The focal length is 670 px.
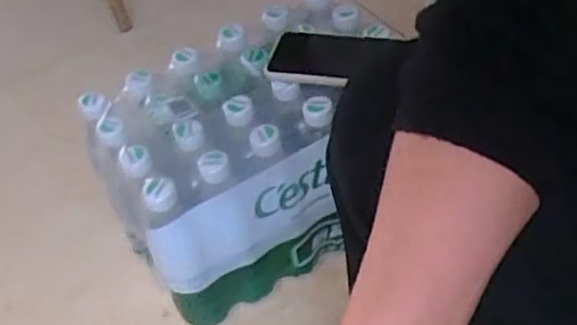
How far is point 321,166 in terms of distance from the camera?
746 millimetres

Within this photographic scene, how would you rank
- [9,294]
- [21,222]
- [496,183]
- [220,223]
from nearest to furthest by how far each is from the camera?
[496,183], [220,223], [9,294], [21,222]

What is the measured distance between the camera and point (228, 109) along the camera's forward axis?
29.42 inches

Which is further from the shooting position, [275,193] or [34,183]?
[34,183]

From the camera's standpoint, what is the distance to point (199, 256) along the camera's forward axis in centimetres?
71.7

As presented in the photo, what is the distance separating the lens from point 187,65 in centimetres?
81.3

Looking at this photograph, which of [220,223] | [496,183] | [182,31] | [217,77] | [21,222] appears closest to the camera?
[496,183]

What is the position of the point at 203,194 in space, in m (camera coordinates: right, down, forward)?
(-0.088, 0.033, 0.686)

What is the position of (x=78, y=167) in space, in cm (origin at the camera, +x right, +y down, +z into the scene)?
(-34.1, 0.8, 108.6)

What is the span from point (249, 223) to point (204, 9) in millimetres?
757

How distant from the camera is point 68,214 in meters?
0.99

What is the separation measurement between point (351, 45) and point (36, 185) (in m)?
0.57

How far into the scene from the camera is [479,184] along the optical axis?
0.30 metres

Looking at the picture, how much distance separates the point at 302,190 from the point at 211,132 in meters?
0.12

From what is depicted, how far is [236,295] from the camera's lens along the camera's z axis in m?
0.80

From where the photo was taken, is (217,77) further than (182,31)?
No

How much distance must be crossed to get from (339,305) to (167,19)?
0.77 m

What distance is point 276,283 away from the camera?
821mm

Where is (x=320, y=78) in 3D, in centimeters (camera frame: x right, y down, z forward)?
(3.6, -9.3, 74.6)

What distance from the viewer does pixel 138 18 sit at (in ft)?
4.39

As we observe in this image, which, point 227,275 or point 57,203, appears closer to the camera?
point 227,275

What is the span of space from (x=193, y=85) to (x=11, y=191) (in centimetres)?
43.6

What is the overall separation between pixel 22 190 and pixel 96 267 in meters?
0.25
